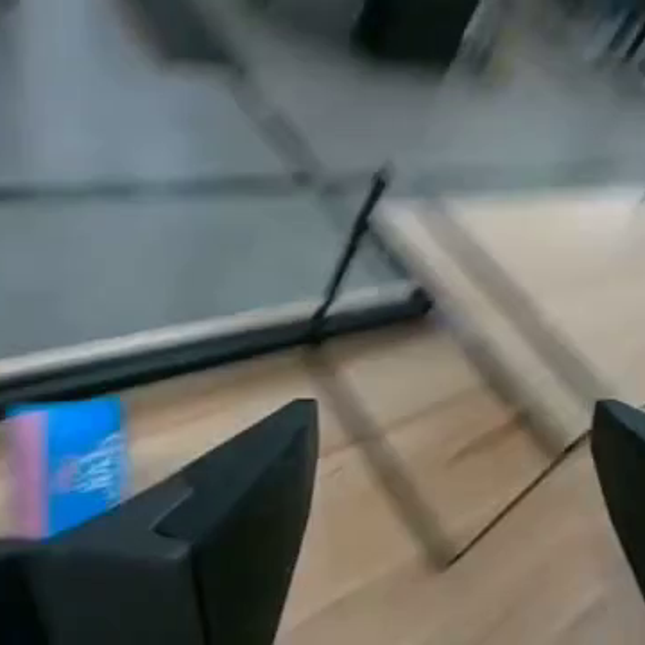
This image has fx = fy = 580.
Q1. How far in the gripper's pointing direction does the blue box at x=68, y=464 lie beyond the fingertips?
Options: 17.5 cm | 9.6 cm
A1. 9.6 cm

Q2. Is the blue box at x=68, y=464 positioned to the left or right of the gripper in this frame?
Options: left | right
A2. left

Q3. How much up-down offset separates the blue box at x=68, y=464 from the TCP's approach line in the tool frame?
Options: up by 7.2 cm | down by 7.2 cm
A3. down by 7.2 cm

